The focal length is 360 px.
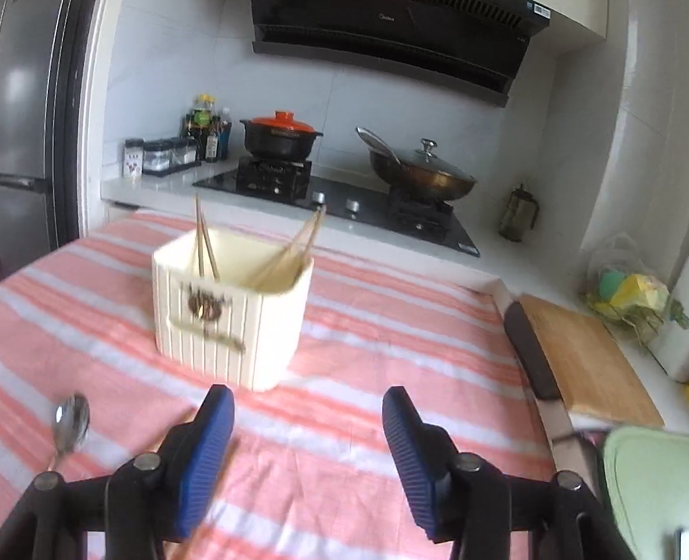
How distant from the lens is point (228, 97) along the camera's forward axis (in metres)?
1.202

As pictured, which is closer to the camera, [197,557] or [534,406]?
[197,557]

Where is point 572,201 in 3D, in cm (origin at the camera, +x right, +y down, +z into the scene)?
(64.6, -22.3, 84.5)

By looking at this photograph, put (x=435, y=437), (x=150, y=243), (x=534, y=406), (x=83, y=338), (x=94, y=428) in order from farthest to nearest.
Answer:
(x=150, y=243), (x=534, y=406), (x=83, y=338), (x=94, y=428), (x=435, y=437)

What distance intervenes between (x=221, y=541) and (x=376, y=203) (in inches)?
38.41

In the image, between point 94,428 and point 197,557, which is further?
point 94,428

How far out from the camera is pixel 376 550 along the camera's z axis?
0.784 ft

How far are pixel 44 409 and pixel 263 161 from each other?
88.9 cm

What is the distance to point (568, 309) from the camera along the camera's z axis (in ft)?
2.064

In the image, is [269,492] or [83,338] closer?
[269,492]

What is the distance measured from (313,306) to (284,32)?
986 millimetres

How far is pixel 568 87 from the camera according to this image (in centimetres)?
89.0

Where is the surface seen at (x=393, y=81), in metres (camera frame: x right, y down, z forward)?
(0.189, -0.702, 1.123)

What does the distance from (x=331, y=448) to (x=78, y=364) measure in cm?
30.8

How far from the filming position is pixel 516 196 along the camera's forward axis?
1107mm

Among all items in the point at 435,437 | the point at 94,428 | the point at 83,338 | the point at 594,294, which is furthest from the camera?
the point at 594,294

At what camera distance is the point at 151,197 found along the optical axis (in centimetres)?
78.3

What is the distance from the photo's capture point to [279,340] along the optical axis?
1.191 feet

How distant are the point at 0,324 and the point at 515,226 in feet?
4.474

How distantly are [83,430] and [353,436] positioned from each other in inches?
10.87

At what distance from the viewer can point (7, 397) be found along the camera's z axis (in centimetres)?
24.2

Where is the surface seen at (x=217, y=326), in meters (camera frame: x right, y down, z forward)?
(-0.129, 0.047, 0.348)

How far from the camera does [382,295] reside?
2.155ft
